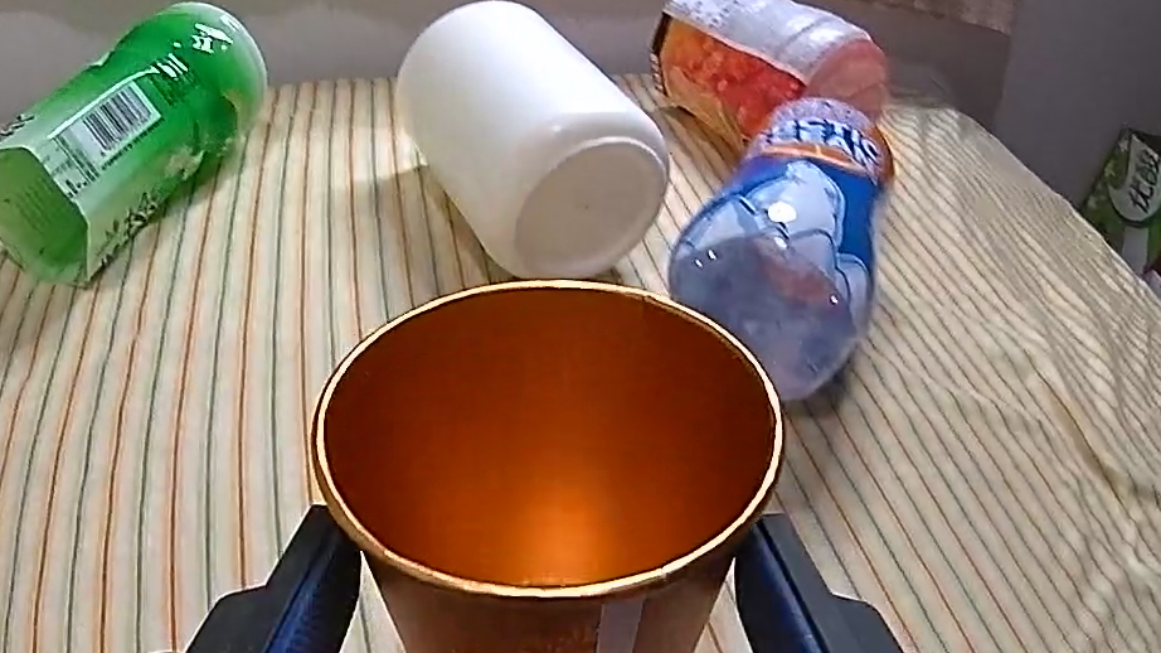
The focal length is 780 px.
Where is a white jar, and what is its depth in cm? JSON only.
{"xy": [535, 151], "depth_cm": 23.1}
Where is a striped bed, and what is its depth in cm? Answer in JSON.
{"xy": [35, 543], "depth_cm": 16.6}
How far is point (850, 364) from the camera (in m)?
0.266
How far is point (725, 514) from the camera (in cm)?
12.9
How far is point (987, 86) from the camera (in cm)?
54.2
